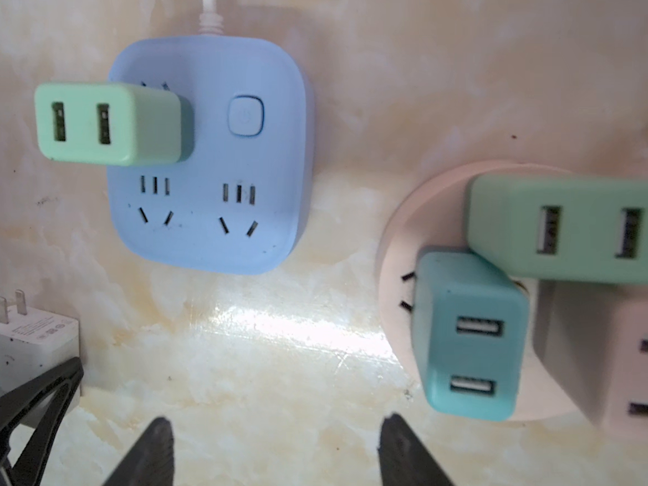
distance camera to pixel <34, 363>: 19.8 cm
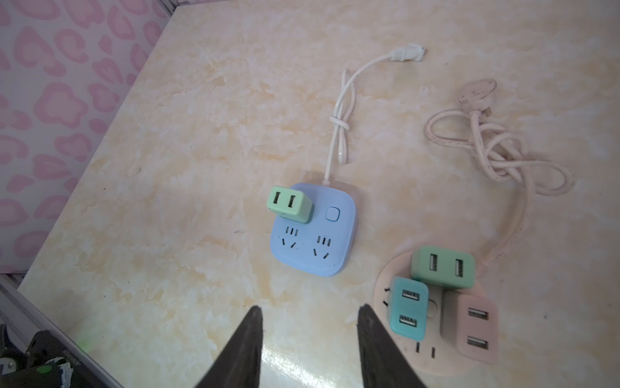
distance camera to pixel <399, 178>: 27.8 cm
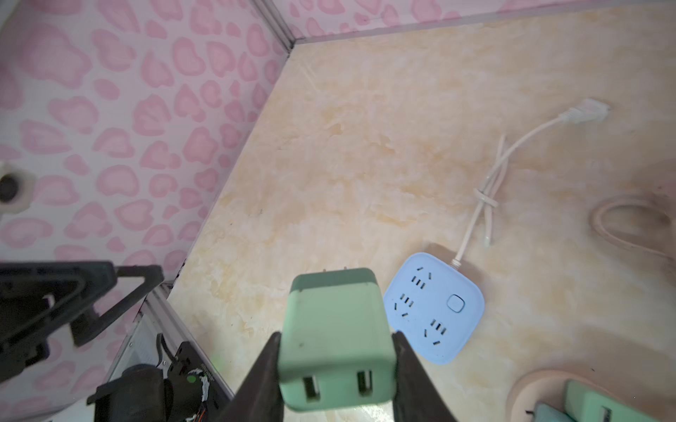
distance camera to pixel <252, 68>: 65.9 cm
